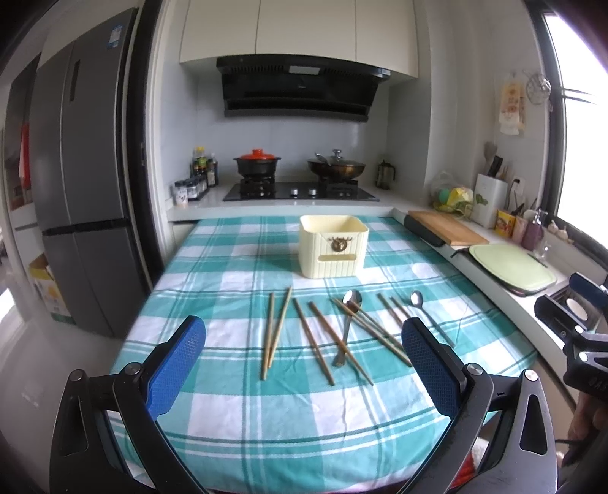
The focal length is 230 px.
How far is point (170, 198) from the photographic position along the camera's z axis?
0.929 meters

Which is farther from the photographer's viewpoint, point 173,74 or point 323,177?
point 323,177

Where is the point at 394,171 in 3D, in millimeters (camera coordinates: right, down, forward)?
(598, -520, 1374)

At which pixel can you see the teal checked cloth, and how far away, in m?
(235,258), 0.665 m

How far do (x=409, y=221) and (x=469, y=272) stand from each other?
378mm

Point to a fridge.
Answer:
(80, 170)

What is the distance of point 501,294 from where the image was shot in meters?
0.433

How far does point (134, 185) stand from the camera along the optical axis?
29.85 inches

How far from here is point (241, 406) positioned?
275 millimetres

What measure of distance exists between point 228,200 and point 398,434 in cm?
103.6

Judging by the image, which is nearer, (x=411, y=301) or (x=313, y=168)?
(x=411, y=301)

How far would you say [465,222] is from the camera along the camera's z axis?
3.031 ft

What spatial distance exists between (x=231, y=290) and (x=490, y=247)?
0.846m

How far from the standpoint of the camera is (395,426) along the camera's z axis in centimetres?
24.0

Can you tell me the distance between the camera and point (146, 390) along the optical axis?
5.7 centimetres

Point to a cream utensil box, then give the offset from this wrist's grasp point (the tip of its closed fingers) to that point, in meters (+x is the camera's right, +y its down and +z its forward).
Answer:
(333, 245), offset (0.074, -0.050, 0.421)

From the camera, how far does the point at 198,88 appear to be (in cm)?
111.1

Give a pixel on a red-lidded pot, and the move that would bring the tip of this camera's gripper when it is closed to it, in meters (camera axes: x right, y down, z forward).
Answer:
(255, 163), offset (-0.228, -0.472, 0.960)

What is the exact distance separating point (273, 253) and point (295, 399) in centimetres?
46.4

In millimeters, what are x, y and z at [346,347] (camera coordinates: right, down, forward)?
(77, 167, 382)

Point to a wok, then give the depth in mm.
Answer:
(336, 167), 1093 mm

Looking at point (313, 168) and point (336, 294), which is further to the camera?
point (313, 168)
